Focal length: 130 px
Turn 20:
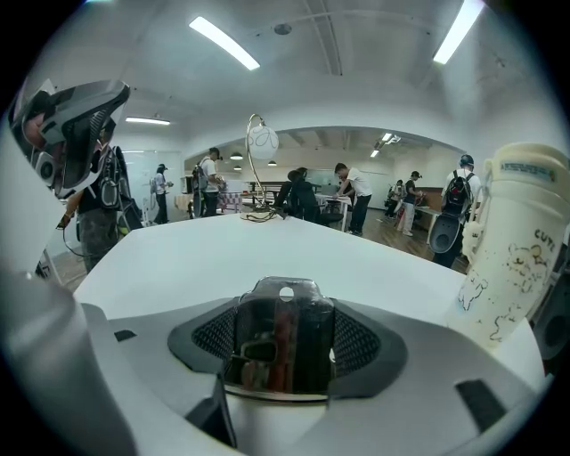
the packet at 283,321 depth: 7.9cm
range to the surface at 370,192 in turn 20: 210.8cm
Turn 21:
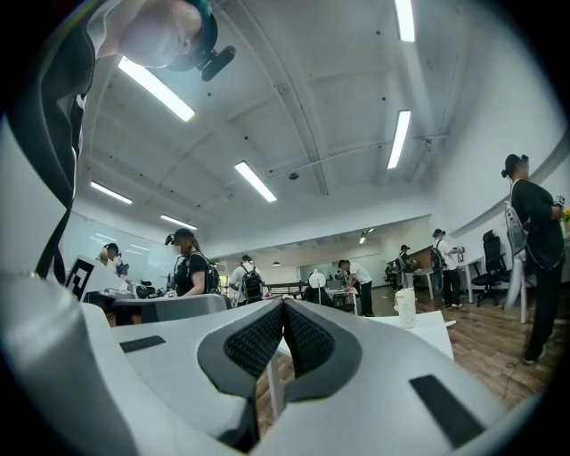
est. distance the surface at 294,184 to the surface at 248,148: 148.9cm
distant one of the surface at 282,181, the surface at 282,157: The surface at 282,181
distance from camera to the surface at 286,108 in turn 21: 156.9cm
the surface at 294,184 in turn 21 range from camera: 341.9cm
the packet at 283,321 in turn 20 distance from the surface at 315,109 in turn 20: 311.8cm
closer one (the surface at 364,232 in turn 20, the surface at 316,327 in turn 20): The surface at 316,327 in turn 20
